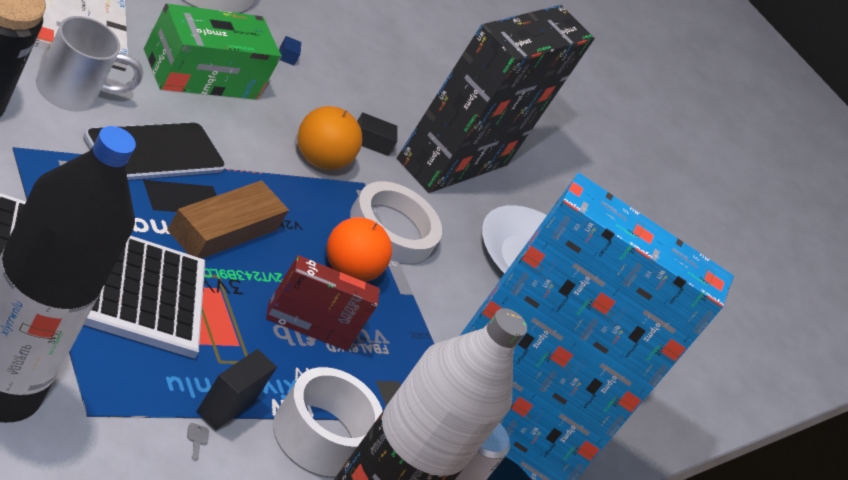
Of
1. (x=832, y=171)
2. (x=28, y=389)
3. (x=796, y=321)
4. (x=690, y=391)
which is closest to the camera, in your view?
(x=28, y=389)

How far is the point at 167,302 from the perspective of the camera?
1729mm

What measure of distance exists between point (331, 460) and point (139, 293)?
0.824 feet

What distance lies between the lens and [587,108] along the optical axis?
2.397 meters

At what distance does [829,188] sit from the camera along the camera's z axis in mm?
2559

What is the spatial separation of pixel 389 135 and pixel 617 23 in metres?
0.642

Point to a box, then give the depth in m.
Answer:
(322, 303), 1.786 m

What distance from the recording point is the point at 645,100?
8.157 ft

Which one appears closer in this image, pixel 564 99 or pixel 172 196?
pixel 172 196

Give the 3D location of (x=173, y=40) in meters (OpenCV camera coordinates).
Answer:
(-0.279, -0.222, 1.965)

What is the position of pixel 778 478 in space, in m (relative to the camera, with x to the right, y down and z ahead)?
(0.596, 0.401, 2.971)

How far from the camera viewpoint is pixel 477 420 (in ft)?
4.890

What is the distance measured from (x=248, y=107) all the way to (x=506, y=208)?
0.330m

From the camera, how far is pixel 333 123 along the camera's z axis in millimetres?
1984

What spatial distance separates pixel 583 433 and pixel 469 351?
1.083 feet

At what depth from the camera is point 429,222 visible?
2.010m

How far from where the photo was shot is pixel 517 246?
2093mm

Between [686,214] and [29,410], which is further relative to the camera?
[686,214]
